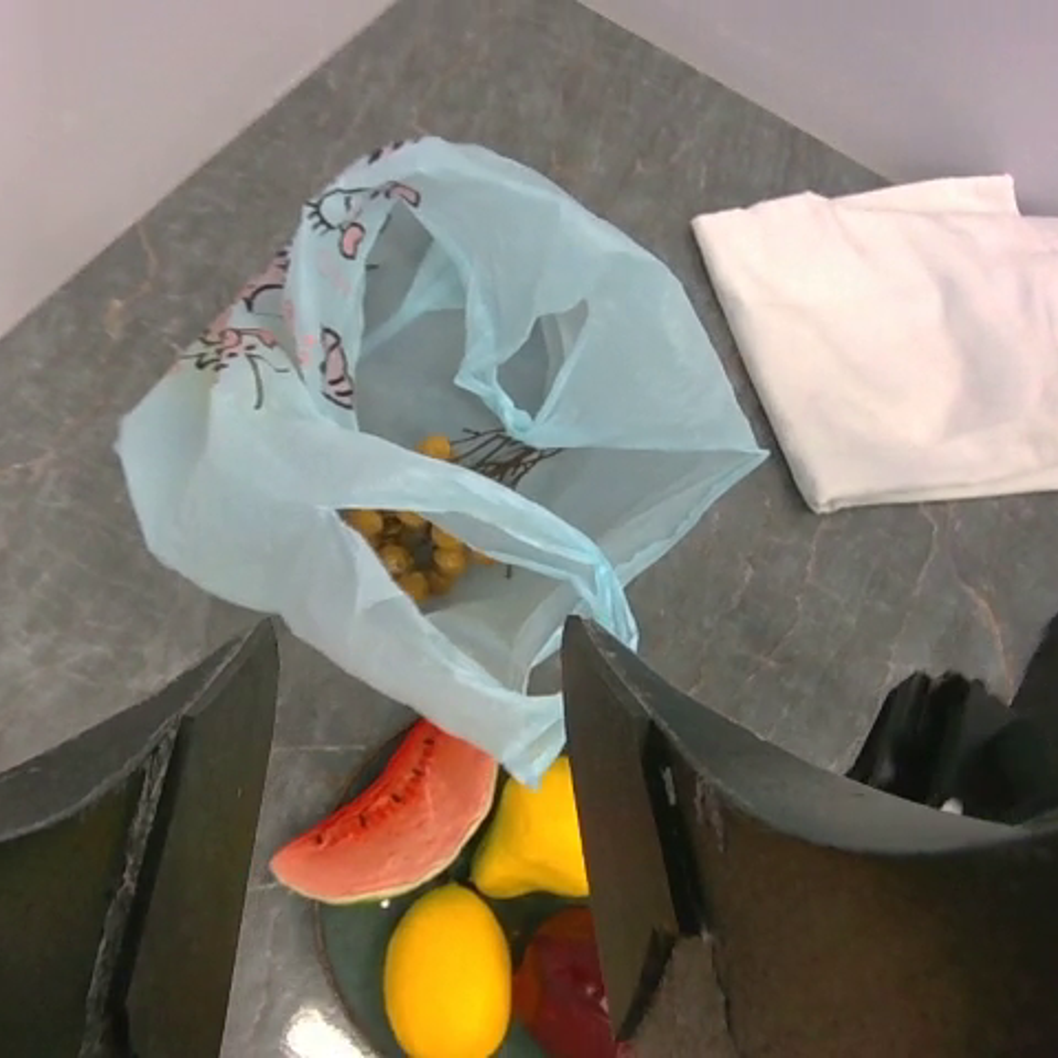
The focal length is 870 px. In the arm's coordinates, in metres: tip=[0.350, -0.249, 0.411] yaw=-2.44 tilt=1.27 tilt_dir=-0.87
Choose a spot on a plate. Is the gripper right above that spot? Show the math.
Plate: pixel (353, 931)
Where the gripper would land: (430, 809)
Offset right in the picture ≈ -0.042 m
Offset up in the picture ≈ -0.062 m
Picture right, in the arm's axes = (cos(yaw), sin(yaw)) = (cos(-2.44), sin(-2.44)) = (-0.764, -0.645)
Picture up, in the arm's axes = (-sin(yaw), cos(yaw)) = (0.645, -0.764)
Move = offset right × picture right + offset up × picture up = -0.042 × (-0.764, -0.645) + (-0.062) × (0.645, -0.764) = (-0.008, 0.074) m
Goal = tip + move = (0.350, -0.249) + (-0.008, 0.074) = (0.342, -0.175) m
Distance to move = √((-0.008)² + 0.074²) = 0.074 m
Lined up (within 0.02 m)? 0.074 ≥ 0.02, so no
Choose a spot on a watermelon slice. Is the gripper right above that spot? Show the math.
Watermelon slice: pixel (406, 825)
Where the gripper would land: (430, 809)
Offset right in the picture ≈ -0.013 m
Offset up in the picture ≈ -0.009 m
Picture right, in the arm's axes = (cos(yaw), sin(yaw)) = (cos(-2.44), sin(-2.44)) = (-0.764, -0.645)
Picture up, in the arm's axes = (-sin(yaw), cos(yaw)) = (0.645, -0.764)
Move = offset right × picture right + offset up × picture up = -0.013 × (-0.764, -0.645) + (-0.009) × (0.645, -0.764) = (0.004, 0.015) m
Goal = tip + move = (0.350, -0.249) + (0.004, 0.015) = (0.354, -0.234) m
Distance to move = √(0.004² + 0.015²) = 0.016 m
Lined up (within 0.02 m)? 0.016 < 0.02, so yes
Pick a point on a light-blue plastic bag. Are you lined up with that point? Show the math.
Light-blue plastic bag: pixel (309, 406)
Where the gripper would land: (430, 809)
Offset right in the picture ≈ -0.061 m
Offset up in the picture ≈ 0.194 m
Picture right, in the arm's axes = (cos(yaw), sin(yaw)) = (cos(-2.44), sin(-2.44)) = (-0.764, -0.645)
Picture up, in the arm's axes = (-sin(yaw), cos(yaw)) = (0.645, -0.764)
Move = offset right × picture right + offset up × picture up = -0.061 × (-0.764, -0.645) + 0.194 × (0.645, -0.764) = (0.172, -0.109) m
Goal = tip + move = (0.350, -0.249) + (0.172, -0.109) = (0.522, -0.358) m
Distance to move = √(0.172² + (-0.109)²) = 0.204 m
Lined up (within 0.02 m)? 0.204 ≥ 0.02, so no
